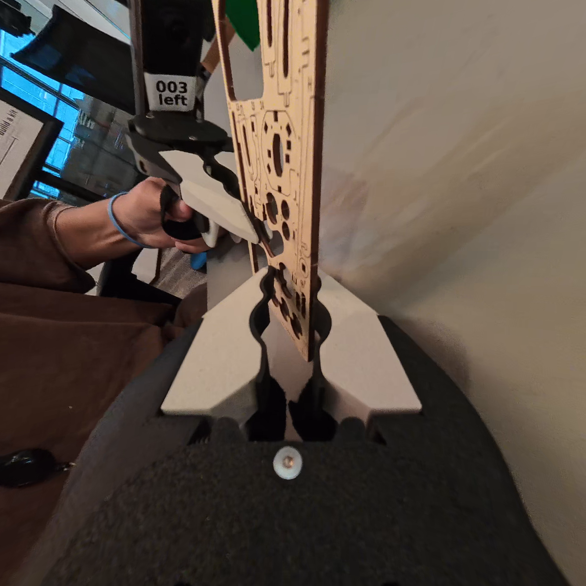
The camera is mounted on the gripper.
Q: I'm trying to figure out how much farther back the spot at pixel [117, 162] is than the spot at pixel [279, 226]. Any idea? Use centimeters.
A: Taking the spot at pixel [279, 226] as the reference, the spot at pixel [117, 162] is farther away by 333.9 centimetres.
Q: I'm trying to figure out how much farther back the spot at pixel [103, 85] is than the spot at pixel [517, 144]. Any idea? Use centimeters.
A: Taking the spot at pixel [517, 144] as the reference, the spot at pixel [103, 85] is farther away by 79.6 centimetres.
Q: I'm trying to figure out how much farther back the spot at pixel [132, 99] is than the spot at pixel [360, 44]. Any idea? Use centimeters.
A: Taking the spot at pixel [360, 44] as the reference, the spot at pixel [132, 99] is farther away by 73.3 centimetres.
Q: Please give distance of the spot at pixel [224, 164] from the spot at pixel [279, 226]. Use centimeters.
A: A straight line from the spot at pixel [224, 164] to the spot at pixel [279, 226] would be 10.4 centimetres long.
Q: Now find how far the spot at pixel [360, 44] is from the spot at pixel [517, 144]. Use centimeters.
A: In the real scene, the spot at pixel [517, 144] and the spot at pixel [360, 44] are separated by 17.2 centimetres, point to point.
